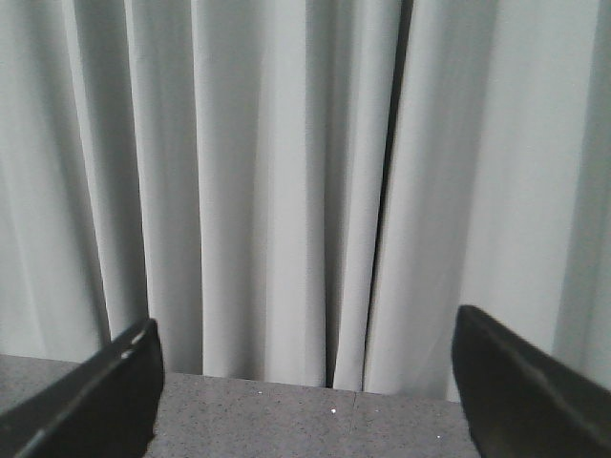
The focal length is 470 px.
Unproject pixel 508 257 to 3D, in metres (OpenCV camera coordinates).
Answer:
(0.270, 0.051, 0.620)

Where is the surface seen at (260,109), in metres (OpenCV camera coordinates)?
(-0.058, -0.149, 0.646)

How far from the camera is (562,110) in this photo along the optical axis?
553mm

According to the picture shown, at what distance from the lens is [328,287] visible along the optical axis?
67.0cm

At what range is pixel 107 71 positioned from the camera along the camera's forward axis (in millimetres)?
664

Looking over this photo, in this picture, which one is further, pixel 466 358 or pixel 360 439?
pixel 360 439

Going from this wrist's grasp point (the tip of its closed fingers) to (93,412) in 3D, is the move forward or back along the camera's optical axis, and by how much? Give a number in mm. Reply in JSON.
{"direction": "back", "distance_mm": 38}

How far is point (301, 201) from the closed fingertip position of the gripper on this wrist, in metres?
0.513

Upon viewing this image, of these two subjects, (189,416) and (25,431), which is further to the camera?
(189,416)

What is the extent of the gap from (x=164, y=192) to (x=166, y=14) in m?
0.238

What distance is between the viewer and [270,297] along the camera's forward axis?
2.259ft

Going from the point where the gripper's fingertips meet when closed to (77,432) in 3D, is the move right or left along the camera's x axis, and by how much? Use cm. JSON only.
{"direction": "left", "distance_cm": 3.8}

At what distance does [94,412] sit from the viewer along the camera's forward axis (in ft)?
0.260

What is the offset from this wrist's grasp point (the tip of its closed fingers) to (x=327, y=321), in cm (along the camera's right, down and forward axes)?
(3.4, 11.7, 56.0)

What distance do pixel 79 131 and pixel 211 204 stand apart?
0.244 m

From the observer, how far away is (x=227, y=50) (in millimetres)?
615

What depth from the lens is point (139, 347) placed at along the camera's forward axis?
0.319ft

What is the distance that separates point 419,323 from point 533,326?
0.468ft

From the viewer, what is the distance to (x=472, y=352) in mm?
102

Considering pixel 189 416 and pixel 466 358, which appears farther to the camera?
pixel 189 416

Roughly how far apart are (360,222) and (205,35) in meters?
0.308

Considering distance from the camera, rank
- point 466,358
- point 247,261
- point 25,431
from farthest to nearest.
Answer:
point 247,261 > point 466,358 > point 25,431

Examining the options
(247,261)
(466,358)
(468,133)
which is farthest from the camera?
(247,261)

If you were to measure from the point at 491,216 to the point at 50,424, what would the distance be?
62.6 centimetres

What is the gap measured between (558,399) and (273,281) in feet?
2.013

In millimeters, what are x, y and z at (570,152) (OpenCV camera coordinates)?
(314, -77, 556)

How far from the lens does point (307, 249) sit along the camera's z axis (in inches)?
25.07
